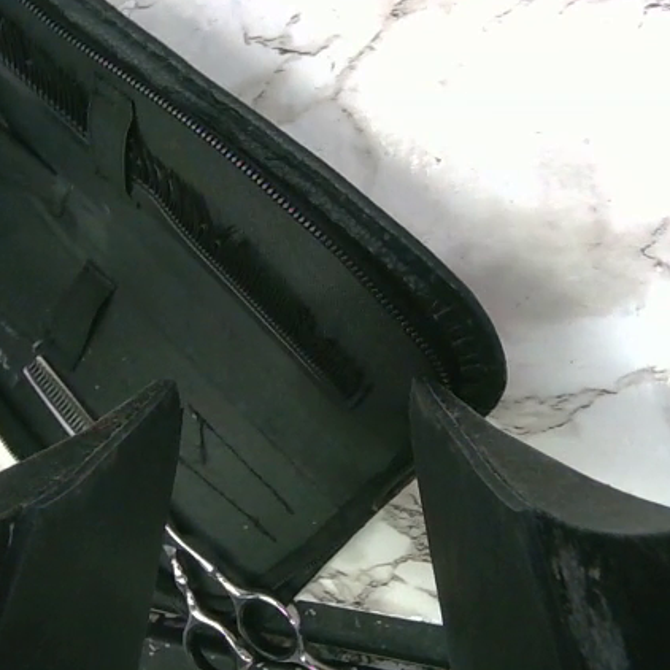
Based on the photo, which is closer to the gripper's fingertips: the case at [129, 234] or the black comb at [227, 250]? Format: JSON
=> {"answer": "black comb"}
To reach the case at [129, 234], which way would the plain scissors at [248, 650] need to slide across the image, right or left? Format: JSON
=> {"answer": "left"}
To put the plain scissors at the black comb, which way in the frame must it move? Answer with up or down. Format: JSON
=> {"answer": "up"}
